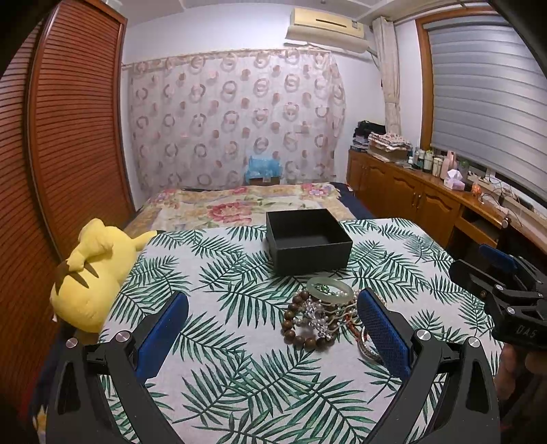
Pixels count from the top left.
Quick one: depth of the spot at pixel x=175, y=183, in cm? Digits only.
206.9
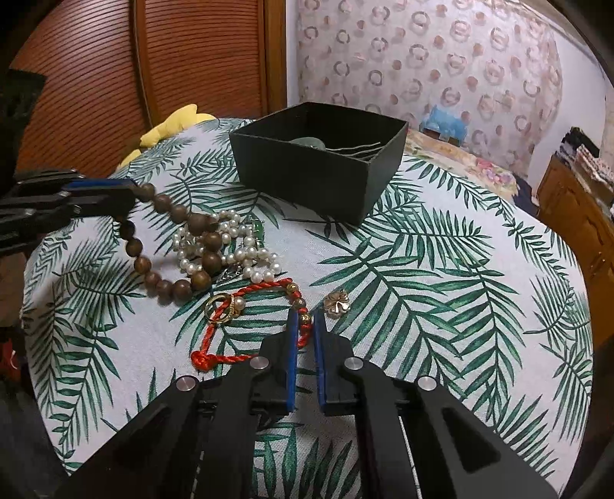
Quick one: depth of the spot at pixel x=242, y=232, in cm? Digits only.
17.4
